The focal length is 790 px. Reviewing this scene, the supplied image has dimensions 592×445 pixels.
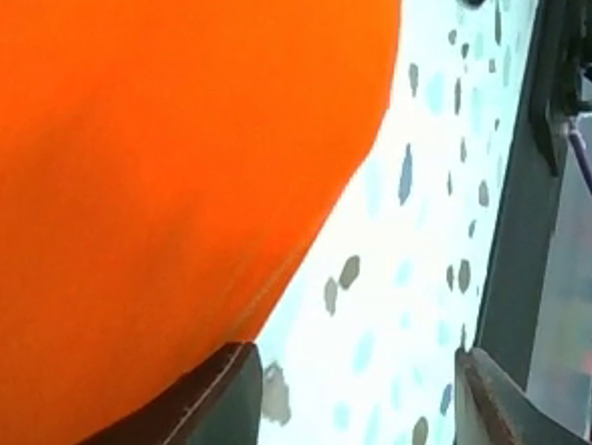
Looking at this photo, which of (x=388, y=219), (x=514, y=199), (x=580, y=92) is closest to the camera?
(x=388, y=219)

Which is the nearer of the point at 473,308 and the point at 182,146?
the point at 182,146

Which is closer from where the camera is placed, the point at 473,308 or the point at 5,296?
the point at 5,296

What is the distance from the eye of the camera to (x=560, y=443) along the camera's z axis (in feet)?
0.300

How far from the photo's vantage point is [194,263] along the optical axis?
0.455 feet

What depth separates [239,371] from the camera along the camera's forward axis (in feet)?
0.430

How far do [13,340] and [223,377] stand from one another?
0.032m

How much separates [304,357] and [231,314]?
0.121 feet

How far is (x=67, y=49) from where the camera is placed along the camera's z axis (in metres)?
0.107

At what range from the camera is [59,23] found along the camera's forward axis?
10.6 cm

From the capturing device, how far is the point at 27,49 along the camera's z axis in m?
0.101

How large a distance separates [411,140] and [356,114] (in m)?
0.052

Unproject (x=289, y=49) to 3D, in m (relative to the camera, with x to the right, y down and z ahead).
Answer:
(-0.001, -0.034, 0.158)

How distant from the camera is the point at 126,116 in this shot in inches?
4.68

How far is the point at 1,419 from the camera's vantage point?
104mm

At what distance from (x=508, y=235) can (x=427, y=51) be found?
0.145 meters

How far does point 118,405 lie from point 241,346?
2.5 cm

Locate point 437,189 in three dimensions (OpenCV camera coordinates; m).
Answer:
(0.048, -0.011, 0.264)

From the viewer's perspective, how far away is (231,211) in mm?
147

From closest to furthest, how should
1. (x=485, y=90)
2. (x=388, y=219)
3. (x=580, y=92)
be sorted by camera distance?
(x=388, y=219)
(x=485, y=90)
(x=580, y=92)

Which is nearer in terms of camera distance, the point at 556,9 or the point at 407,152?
the point at 407,152

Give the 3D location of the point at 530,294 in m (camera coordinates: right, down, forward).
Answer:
(0.131, 0.040, 0.427)
